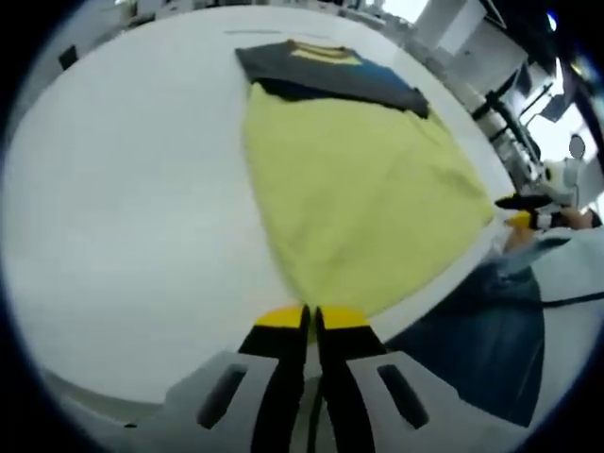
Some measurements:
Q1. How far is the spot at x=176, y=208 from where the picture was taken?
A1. 12.2 cm

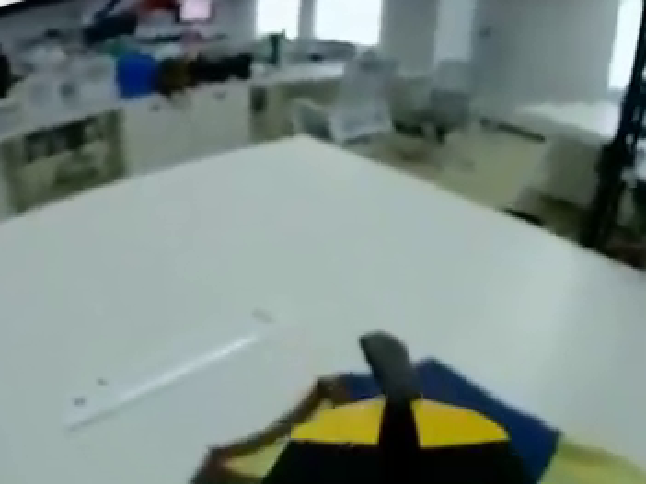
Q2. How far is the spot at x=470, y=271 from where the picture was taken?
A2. 51.0 cm

